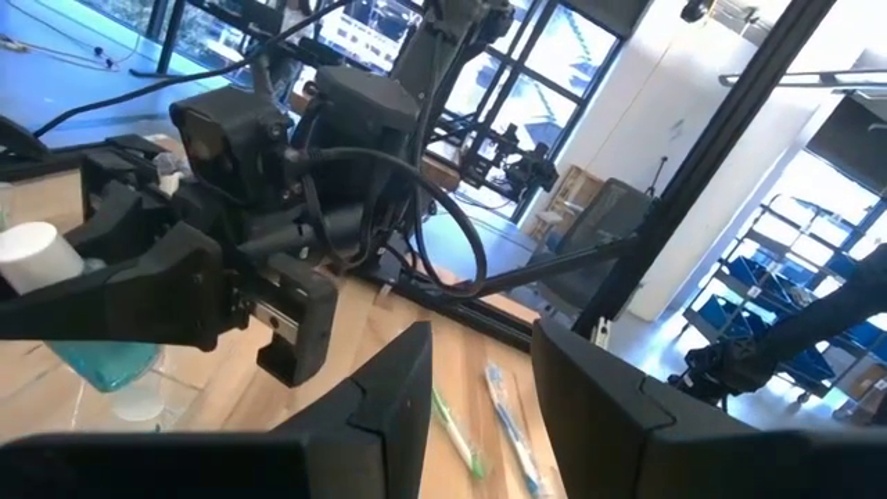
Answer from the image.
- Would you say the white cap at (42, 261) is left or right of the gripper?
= left
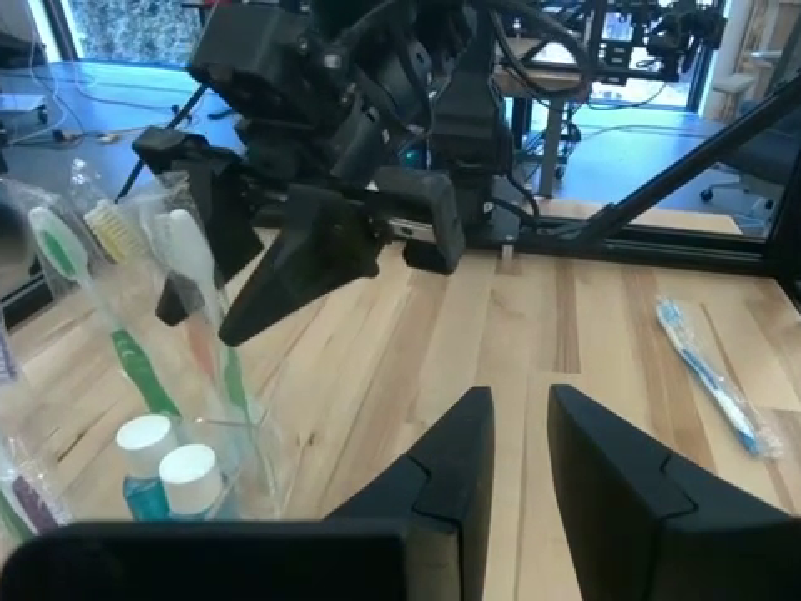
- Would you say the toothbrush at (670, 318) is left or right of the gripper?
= right
